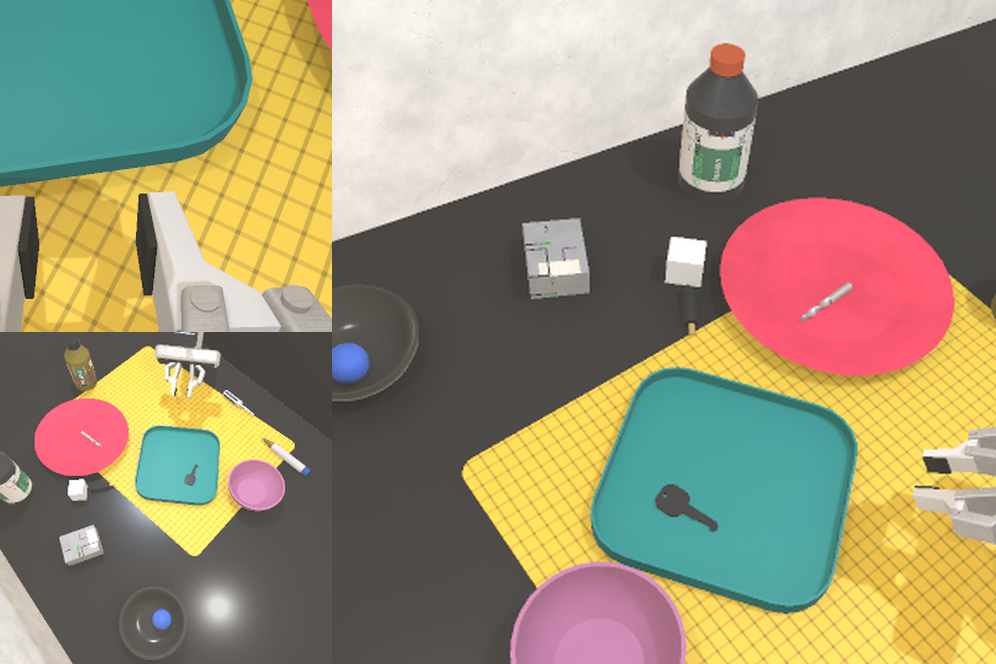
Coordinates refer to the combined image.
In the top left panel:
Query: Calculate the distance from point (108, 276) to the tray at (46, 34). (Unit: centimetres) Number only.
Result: 11.6
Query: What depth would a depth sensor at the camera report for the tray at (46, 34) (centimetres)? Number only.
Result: 19.9
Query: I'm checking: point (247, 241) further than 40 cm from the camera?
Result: no
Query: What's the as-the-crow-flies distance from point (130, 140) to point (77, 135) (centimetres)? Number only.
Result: 2.3
